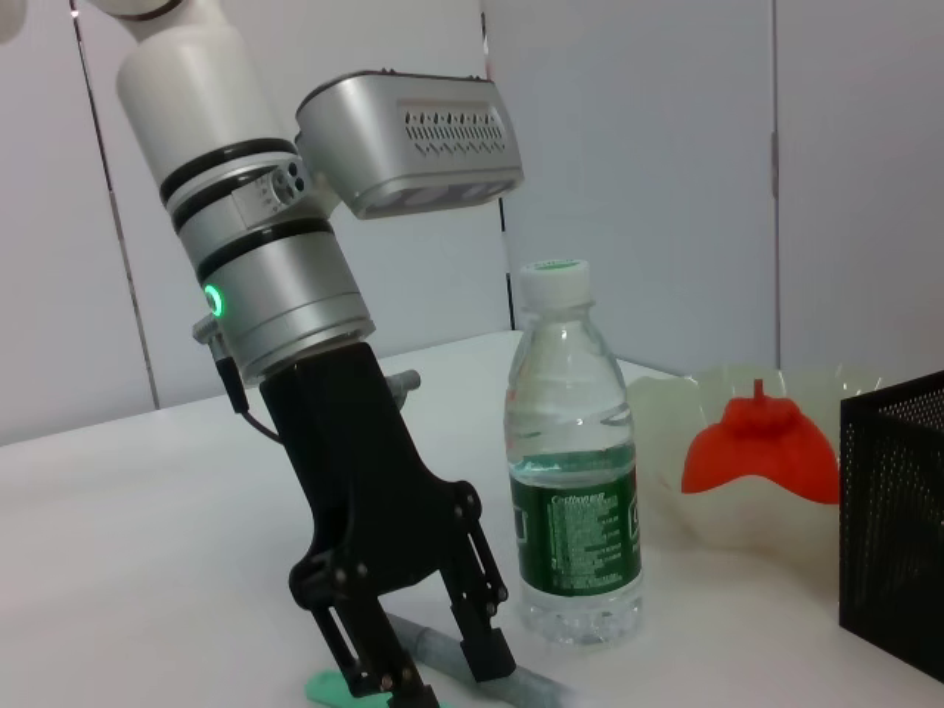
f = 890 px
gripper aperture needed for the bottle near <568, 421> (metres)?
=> 0.059
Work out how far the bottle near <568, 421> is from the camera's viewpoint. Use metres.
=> 0.400
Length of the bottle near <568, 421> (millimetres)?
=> 183
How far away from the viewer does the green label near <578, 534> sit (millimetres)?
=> 409
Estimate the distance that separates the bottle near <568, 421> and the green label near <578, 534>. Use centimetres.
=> 5.4
